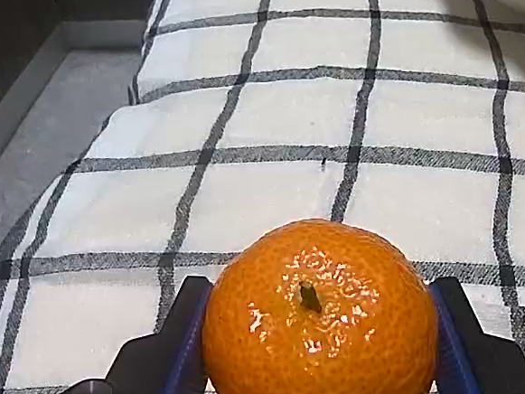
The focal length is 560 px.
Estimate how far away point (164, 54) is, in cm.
28.0
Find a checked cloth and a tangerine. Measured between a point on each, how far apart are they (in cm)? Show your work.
Checked cloth: at (328, 67), depth: about 26.5 cm
Tangerine: at (318, 335), depth: about 9.0 cm
Gap in the image plane: about 7.0 cm
Depth gap = 26.5 - 9.0 = 17.5 cm
Total distance = sqrt(gap in the image plane^2 + depth gap^2) = sqrt(7.0^2 + 17.5^2) = 18.8 cm
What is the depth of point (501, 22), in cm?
28.8
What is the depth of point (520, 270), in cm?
18.2
